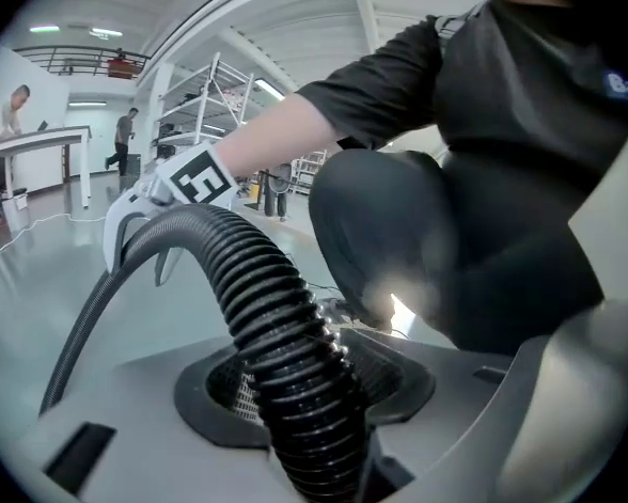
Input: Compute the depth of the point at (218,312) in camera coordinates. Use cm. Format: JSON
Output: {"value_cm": 43.6}
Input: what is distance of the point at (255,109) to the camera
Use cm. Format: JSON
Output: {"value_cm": 383.3}
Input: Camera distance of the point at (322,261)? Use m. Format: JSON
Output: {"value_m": 0.970}
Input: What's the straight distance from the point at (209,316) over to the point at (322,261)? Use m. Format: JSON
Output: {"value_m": 0.681}
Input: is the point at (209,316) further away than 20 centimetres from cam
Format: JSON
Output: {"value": true}
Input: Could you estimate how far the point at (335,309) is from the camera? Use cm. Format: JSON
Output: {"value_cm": 50.6}
